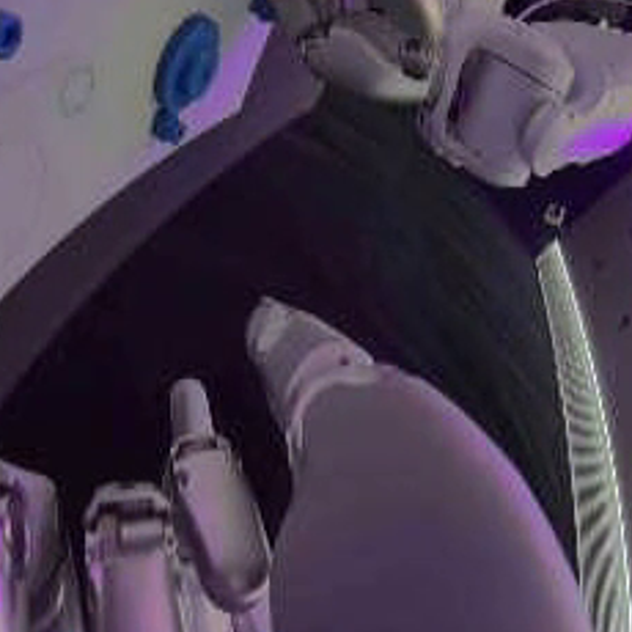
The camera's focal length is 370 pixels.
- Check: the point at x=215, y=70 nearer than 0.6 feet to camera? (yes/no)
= No.
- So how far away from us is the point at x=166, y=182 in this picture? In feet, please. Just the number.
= 1.2
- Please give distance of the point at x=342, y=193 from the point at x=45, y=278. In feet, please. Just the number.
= 4.2
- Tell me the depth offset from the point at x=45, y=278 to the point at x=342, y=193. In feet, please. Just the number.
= 3.9
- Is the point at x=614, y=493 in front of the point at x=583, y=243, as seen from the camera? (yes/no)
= Yes.
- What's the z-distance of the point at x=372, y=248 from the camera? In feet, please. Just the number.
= 4.4
